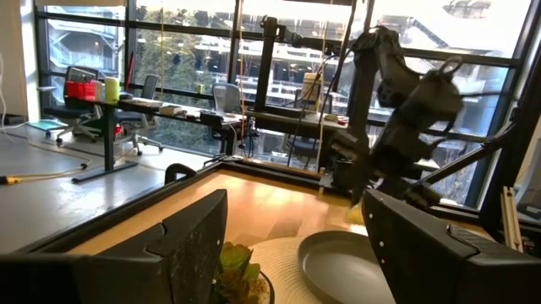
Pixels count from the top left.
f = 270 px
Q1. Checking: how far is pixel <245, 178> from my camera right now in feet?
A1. about 2.7 ft

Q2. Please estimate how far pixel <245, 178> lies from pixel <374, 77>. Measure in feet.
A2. about 1.5 ft

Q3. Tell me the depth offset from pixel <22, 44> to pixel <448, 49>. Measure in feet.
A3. about -5.1 ft

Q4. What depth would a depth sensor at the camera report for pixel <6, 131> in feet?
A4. about 14.7 ft

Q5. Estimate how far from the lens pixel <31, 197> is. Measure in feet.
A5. about 8.6 ft

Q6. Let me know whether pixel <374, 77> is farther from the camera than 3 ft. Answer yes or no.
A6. no

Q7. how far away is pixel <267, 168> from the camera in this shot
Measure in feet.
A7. about 3.0 ft

